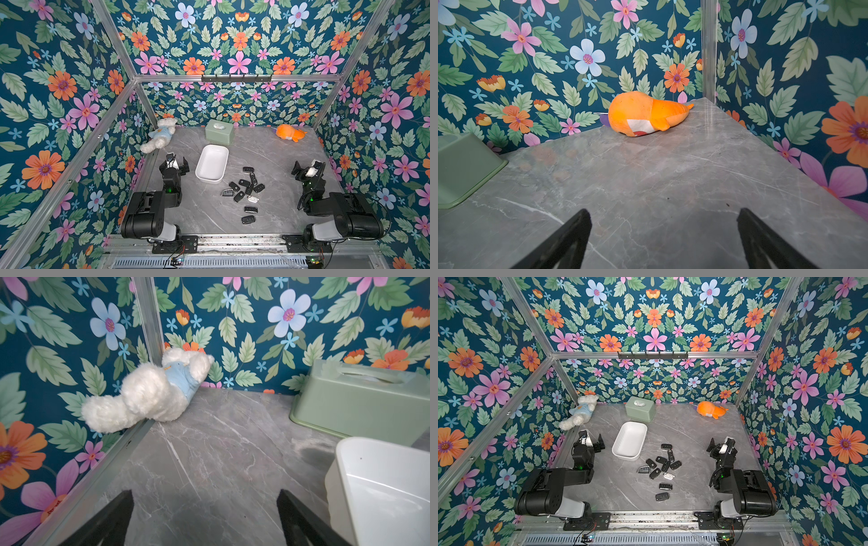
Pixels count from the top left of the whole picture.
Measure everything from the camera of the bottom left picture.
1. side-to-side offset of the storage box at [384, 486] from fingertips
Right by 0.258 meters.
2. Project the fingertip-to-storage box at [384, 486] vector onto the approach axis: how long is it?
Approx. 0.087 meters.
